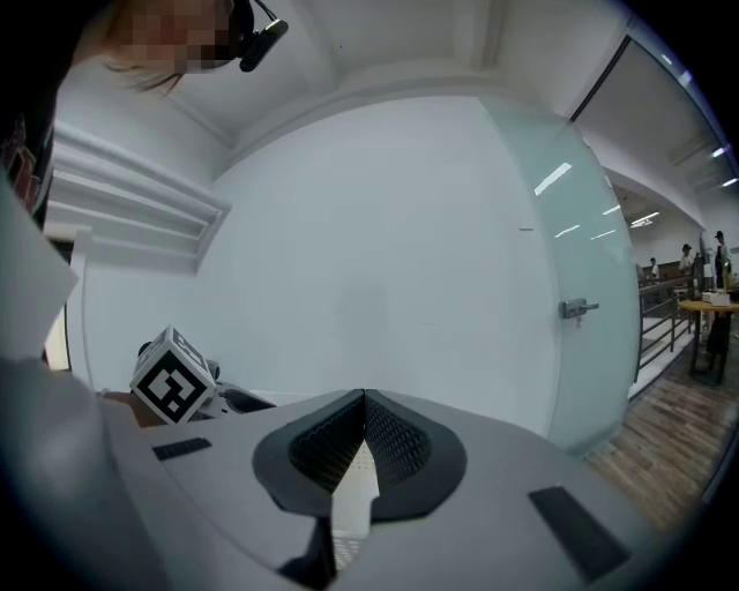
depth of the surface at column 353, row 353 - 819 mm
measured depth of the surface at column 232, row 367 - 1012 mm
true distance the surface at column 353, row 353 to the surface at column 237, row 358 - 848 mm
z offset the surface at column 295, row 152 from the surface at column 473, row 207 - 215 mm
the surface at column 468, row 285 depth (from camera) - 708 mm
